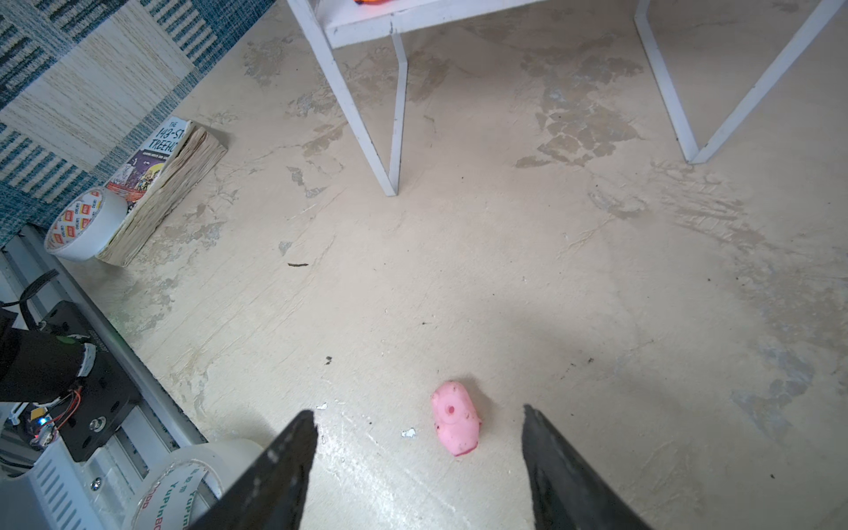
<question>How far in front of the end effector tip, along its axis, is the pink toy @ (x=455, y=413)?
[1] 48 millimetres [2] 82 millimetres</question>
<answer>2</answer>
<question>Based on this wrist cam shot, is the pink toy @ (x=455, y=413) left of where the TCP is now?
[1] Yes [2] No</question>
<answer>2</answer>
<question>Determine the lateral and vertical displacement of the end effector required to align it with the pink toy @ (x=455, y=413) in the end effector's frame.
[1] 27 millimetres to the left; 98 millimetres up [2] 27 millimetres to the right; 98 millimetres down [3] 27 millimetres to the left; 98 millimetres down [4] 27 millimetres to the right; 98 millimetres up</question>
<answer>2</answer>
